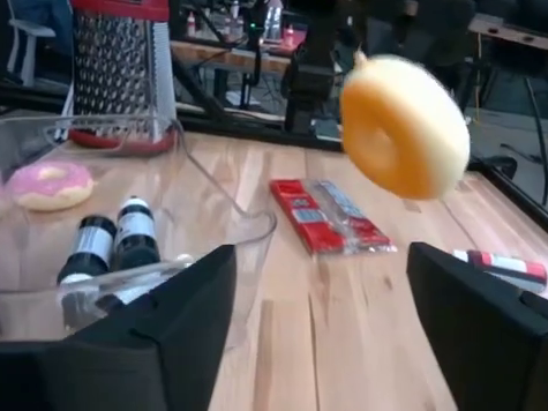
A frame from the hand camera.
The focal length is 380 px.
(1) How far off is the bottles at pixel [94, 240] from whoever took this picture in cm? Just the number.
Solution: 31.5
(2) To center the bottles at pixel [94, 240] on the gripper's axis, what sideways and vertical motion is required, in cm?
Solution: left: 18.2, down: 8.6
